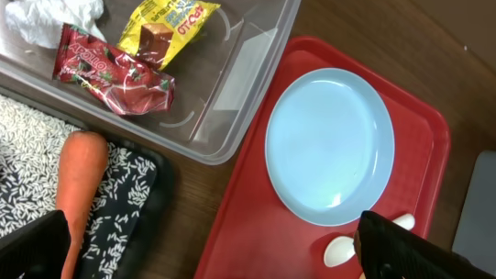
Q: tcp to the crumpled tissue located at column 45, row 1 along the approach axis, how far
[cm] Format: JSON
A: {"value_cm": 18.9}
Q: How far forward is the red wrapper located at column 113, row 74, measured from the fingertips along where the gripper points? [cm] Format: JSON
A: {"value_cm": 18.4}
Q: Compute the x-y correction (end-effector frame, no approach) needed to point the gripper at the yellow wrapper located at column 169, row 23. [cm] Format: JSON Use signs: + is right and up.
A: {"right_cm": -4.2, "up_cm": 3.2}
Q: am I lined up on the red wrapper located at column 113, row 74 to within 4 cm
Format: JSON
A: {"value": false}
